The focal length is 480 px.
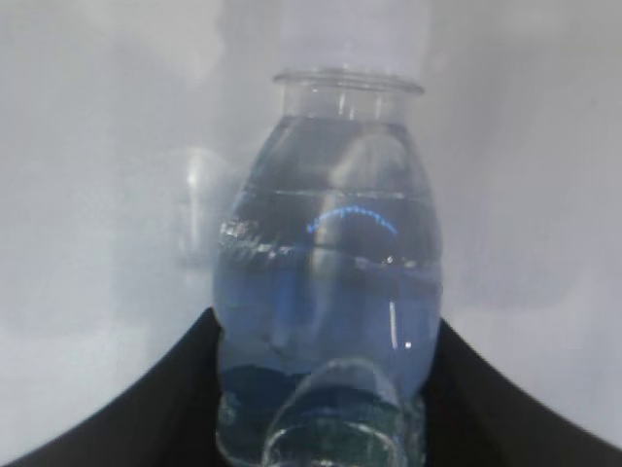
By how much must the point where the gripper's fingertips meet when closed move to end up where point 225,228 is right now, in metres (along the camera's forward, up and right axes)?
(0.018, 0.029, -0.027)

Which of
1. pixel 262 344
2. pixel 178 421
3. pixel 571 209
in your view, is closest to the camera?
pixel 178 421

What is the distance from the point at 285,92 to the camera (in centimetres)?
13.5

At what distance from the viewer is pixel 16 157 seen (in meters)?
0.131

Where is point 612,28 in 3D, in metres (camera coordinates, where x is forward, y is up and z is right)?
(0.144, 0.056, 0.090)

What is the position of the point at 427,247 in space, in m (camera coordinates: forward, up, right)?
(0.145, -0.009, 0.035)

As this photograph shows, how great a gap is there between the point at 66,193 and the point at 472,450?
11.8 centimetres

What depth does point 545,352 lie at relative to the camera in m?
0.159

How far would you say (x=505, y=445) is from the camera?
6.6 centimetres

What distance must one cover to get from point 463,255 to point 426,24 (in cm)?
7.0

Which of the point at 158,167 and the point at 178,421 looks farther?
the point at 158,167

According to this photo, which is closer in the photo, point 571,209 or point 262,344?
point 262,344

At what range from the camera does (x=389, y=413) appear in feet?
0.305

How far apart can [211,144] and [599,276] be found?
5.11 inches

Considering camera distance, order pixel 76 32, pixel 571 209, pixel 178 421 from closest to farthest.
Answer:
1. pixel 178 421
2. pixel 76 32
3. pixel 571 209

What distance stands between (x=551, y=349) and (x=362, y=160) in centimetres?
9.0

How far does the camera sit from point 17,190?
0.132m

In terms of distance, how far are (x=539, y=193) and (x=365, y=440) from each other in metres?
0.098

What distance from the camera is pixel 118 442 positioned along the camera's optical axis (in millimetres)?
66

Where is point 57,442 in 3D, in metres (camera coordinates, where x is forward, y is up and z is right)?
(0.067, -0.031, -0.035)

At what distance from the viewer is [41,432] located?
5.72 inches

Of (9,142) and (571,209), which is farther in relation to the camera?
(571,209)

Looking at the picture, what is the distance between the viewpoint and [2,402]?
0.467ft

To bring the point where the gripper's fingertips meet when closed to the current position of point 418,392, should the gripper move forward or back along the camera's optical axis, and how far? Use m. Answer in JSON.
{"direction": "back", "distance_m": 0.018}

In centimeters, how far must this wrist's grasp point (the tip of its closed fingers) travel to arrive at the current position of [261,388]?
2.7

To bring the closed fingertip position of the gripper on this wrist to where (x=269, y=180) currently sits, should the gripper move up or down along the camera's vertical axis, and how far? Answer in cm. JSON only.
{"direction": "up", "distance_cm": 4.2}

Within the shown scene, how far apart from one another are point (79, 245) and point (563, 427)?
12.4cm
